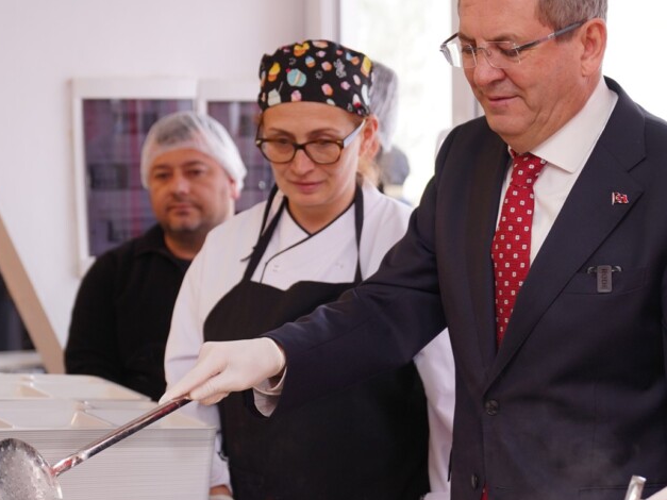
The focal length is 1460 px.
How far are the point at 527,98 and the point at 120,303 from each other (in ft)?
5.53

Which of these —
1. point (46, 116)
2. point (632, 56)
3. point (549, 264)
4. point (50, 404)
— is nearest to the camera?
point (549, 264)

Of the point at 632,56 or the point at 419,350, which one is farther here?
the point at 632,56

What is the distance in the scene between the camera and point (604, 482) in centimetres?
220

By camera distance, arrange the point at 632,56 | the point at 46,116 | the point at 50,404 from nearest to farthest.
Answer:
the point at 50,404 < the point at 632,56 < the point at 46,116

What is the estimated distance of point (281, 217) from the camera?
2.92 m

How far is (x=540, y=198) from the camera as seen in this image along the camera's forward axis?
2.36m

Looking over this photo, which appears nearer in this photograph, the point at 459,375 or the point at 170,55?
the point at 459,375

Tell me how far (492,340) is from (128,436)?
1.97ft

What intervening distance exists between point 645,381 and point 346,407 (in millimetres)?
674

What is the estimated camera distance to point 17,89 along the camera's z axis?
4196 mm

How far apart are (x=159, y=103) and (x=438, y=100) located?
32.9 inches

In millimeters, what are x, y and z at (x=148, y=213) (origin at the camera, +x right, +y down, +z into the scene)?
(-549, -108, 4360)

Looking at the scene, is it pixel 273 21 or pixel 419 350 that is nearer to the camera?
pixel 419 350

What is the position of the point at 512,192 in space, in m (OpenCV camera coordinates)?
(0.29, -0.09, 2.39)

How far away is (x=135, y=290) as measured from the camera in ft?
12.2

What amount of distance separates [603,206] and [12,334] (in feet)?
16.6

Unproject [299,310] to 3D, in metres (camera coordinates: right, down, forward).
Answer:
(-0.06, 0.11, 2.79)

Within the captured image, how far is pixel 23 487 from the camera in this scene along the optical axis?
2.31 metres

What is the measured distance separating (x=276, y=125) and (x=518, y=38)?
668 mm

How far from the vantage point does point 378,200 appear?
2.93m

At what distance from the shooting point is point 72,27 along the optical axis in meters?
4.25

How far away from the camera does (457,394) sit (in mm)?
2379
